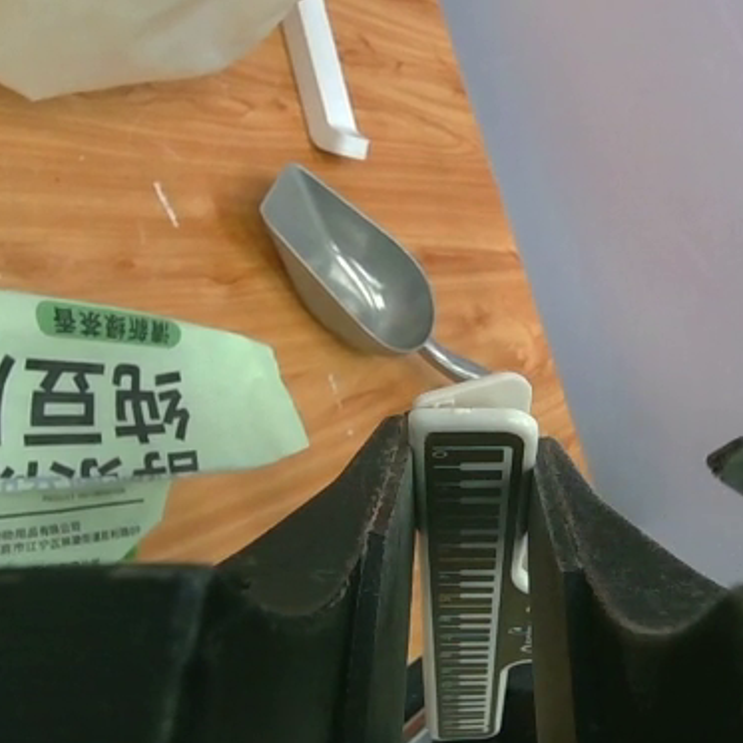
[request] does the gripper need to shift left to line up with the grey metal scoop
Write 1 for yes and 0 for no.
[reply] 1
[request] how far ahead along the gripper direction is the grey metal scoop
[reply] 0.282 metres.
